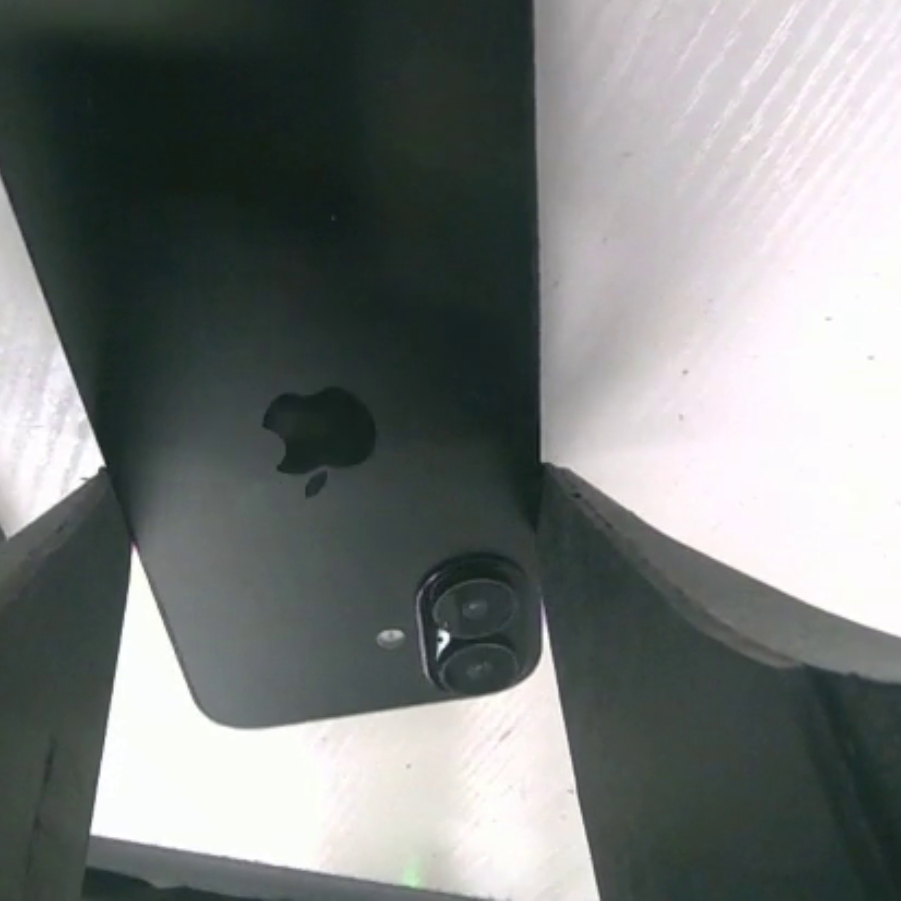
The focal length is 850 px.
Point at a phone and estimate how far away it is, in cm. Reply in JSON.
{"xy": [260, 121], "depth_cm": 11.0}
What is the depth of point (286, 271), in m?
0.123
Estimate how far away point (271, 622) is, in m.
0.084
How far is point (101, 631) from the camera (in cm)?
12.7
